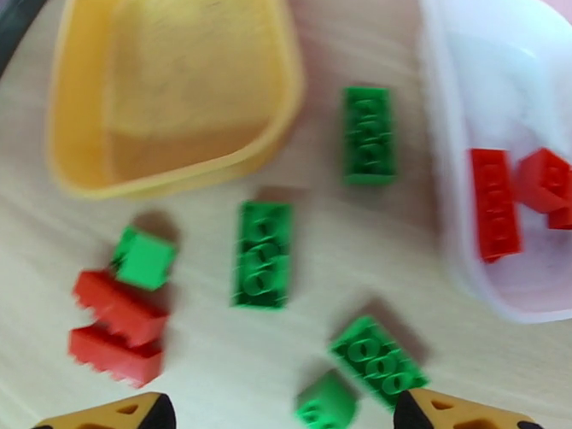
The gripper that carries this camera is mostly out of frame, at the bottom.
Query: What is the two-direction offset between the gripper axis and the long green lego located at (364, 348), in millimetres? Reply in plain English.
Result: In gripper coordinates, pointing the fingers straight at the long green lego located at (364, 348) calls for a shift of 50 mm to the right and 71 mm down.
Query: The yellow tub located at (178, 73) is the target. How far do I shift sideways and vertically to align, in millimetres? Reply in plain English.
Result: Aligning the claw with the yellow tub located at (178, 73) in the gripper's frame takes 80 mm to the left and 80 mm up.
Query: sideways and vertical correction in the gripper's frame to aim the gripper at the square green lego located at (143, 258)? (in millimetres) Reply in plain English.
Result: The in-plane displacement from the gripper axis to the square green lego located at (143, 258) amounts to 88 mm to the left and 28 mm down.
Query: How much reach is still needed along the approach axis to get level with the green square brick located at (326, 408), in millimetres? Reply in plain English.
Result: Measured along the approach axis, the fingertips are short of the green square brick located at (326, 408) by 69 mm.
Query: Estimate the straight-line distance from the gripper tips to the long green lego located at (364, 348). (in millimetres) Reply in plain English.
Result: The Euclidean distance from the gripper fingertips to the long green lego located at (364, 348) is 128 mm.
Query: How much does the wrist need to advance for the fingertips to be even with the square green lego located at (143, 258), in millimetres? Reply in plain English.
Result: The forward offset of the square green lego located at (143, 258) from the gripper's fingertips along the gripper's pointing direction is 129 mm.
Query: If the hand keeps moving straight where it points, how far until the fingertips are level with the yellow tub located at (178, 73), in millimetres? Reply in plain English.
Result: Looking down the gripper's axis, the fingertips are behind the yellow tub located at (178, 73) by 225 mm.
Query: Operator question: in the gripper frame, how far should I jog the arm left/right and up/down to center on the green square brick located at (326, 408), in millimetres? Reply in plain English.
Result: To line the gripper up with the green square brick located at (326, 408) in its own frame, it should move 26 mm to the right and 96 mm down.
